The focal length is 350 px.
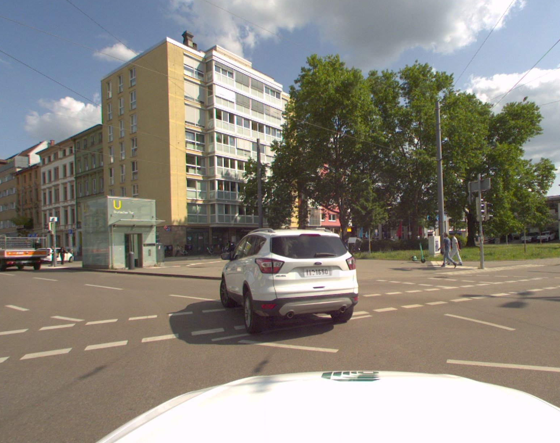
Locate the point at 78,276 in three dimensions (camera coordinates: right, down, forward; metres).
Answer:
(-9.31, 2.67, 18.80)

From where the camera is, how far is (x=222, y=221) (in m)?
42.5

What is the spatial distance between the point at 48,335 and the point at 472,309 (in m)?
7.50

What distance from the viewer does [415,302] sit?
24.1 feet

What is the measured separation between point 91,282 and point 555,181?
41732mm

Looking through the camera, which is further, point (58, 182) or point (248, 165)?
point (58, 182)

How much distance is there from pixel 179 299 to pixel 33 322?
288cm

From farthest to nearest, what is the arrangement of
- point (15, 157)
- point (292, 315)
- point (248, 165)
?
point (15, 157)
point (248, 165)
point (292, 315)

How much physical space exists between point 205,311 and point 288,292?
3.44 meters

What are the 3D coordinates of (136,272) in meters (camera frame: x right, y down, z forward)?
(-7.00, 2.61, 19.41)

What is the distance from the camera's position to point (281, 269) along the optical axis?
16.7ft

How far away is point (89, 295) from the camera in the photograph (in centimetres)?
1163

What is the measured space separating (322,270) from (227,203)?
40.1 metres

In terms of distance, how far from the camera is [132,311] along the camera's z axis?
8.40m

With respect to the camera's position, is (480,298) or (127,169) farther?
(127,169)

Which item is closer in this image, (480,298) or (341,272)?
(341,272)

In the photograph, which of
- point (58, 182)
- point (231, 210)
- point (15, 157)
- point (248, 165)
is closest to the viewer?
point (248, 165)

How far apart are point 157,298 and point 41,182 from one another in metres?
67.0

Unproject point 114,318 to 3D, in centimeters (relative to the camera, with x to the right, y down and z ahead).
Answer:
(-317, 192, 762)

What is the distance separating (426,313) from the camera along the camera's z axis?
6241mm

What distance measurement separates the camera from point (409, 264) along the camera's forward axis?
17531 mm

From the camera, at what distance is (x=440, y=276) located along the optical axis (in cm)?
1265

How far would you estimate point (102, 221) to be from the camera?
74.8 ft
